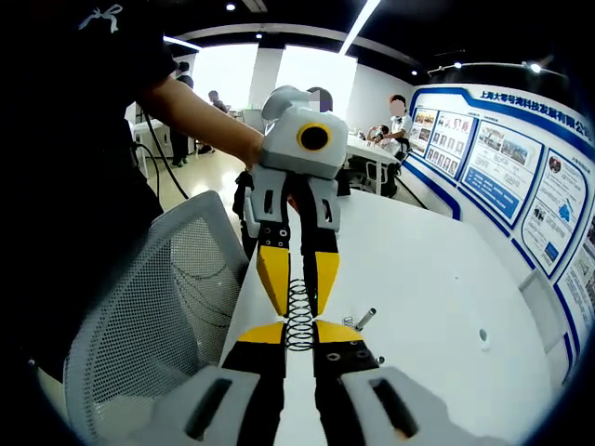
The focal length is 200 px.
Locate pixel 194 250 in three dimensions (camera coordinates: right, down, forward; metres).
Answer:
(-0.168, 0.032, 0.278)

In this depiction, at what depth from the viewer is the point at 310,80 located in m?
3.445

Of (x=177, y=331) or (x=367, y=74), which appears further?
(x=367, y=74)

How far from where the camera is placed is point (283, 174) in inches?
7.00

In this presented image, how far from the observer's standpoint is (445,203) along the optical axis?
2.416 meters

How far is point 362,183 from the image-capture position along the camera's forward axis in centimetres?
262.5

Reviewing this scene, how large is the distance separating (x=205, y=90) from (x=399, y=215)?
5.228m

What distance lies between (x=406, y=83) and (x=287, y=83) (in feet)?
9.347

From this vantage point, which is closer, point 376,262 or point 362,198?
point 376,262

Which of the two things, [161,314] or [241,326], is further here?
[241,326]

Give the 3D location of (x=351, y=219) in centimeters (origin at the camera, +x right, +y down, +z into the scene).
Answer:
(16.1, -3.2, 60.6)

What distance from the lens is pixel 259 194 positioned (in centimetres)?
16.0

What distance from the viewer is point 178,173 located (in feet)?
8.058

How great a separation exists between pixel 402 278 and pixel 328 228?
1.193 feet

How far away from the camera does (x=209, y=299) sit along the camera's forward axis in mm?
295

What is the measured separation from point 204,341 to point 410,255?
55.5 cm

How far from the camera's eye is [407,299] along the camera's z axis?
14.53 inches
